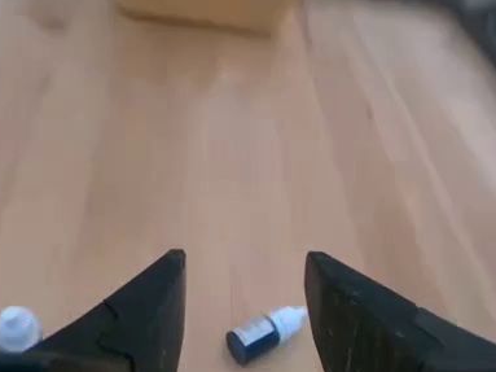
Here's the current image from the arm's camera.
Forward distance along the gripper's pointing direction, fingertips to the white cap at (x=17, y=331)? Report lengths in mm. Approx. 47 mm.
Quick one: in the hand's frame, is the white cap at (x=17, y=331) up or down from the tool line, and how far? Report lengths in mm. You'd move 54 mm down.
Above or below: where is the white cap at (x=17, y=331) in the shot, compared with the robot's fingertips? The white cap at (x=17, y=331) appears below the robot's fingertips in the shot.
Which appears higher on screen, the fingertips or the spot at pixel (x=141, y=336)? The fingertips are higher in the picture.
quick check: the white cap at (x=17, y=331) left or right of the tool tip Left, I think.
